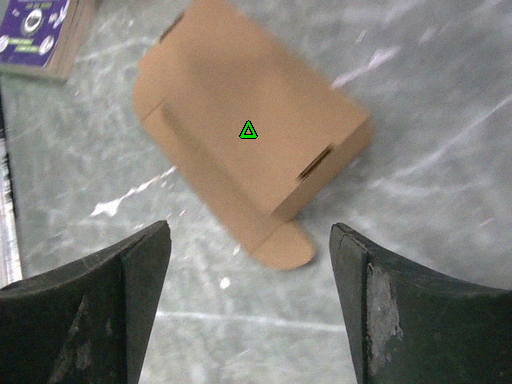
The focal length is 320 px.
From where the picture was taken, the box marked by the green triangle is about 0.223m away.
